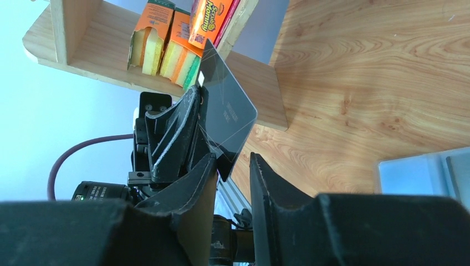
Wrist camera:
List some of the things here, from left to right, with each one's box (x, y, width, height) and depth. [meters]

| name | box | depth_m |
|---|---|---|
| wooden shelf | [23, 1, 265, 129] | 0.395 |
| orange sponge package | [127, 0, 48, 75] | 0.364 |
| orange sponge package | [188, 0, 45, 49] | 0.343 |

